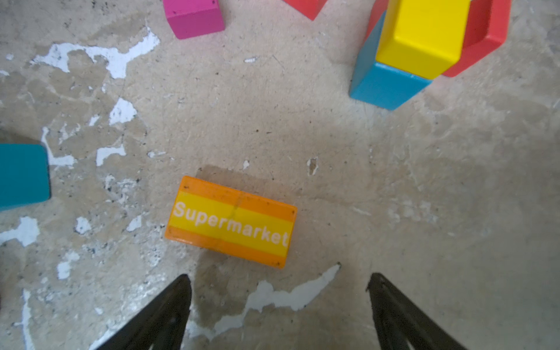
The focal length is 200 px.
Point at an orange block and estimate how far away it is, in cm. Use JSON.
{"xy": [226, 220], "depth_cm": 9.3}
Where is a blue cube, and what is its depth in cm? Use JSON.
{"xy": [383, 86], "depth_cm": 10.2}
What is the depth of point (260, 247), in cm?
9.3
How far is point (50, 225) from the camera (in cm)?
10.2
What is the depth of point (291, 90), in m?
0.118
